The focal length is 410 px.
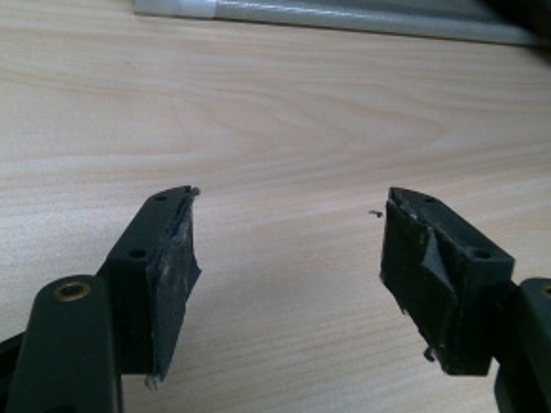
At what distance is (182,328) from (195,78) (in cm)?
10.1

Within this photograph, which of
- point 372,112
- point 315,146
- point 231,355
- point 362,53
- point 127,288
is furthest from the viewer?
point 362,53

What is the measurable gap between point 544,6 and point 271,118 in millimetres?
202

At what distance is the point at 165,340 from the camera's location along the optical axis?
0.075 meters

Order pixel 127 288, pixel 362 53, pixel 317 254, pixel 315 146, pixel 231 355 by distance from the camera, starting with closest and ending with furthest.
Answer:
1. pixel 127 288
2. pixel 231 355
3. pixel 317 254
4. pixel 315 146
5. pixel 362 53

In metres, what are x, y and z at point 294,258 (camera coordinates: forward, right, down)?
(0.139, 0.006, 0.017)

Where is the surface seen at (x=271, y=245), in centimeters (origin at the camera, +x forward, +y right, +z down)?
(13.9, -0.1, 1.3)

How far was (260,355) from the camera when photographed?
119 millimetres

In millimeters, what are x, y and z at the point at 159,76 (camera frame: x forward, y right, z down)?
(161, -46, -52)

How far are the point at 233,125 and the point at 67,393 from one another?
0.127 m

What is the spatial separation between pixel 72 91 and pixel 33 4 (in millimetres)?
50

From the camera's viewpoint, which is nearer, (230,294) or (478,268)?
(478,268)

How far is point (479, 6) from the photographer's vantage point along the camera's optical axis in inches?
10.82

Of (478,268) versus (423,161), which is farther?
(423,161)

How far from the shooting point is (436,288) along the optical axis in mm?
81

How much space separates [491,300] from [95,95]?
0.139 meters

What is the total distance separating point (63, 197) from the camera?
123 mm

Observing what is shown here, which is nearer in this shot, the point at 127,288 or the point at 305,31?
the point at 127,288

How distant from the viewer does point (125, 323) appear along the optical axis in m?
0.069

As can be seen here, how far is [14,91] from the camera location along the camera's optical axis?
0.136 metres

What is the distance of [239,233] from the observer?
5.40 inches

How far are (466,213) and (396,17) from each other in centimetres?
12.1

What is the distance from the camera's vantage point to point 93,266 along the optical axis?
11.6cm
